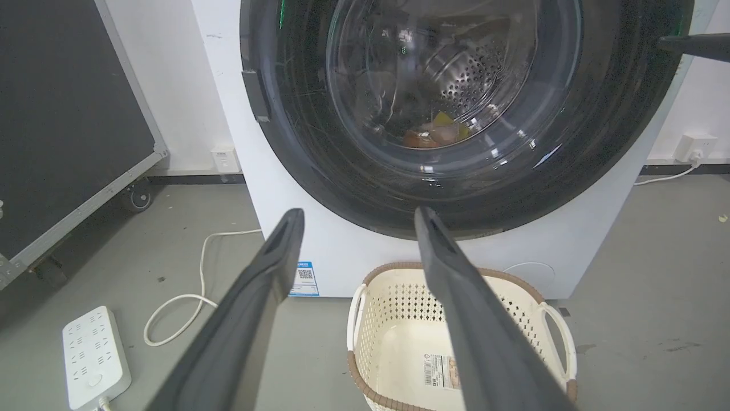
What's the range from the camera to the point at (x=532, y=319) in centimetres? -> 44.7
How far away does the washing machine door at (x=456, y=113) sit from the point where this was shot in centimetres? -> 40.7
